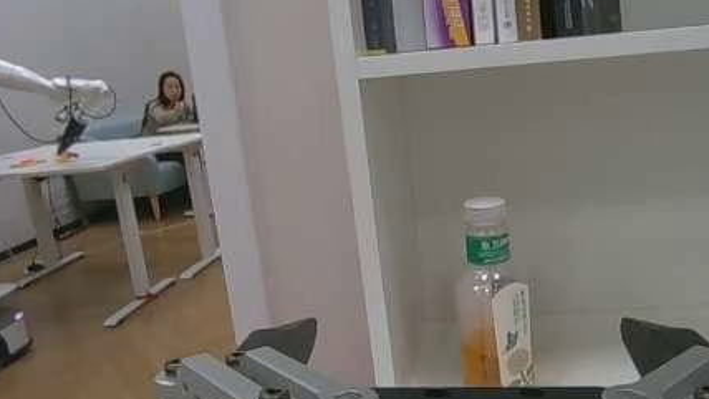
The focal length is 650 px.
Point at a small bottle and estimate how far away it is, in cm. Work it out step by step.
Position in the image: (491, 297)
Edges: (455, 294), (528, 289)
Span in pixels = sqrt((528 - 455)^2 + (294 - 289)^2) = 73 px
Real span: about 7.1 cm
Distance = focal length * real span / span in pixels = 650 * 7.1 / 73 = 63.2 cm
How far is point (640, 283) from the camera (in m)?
0.82
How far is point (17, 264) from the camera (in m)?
4.16
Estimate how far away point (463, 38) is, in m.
0.60
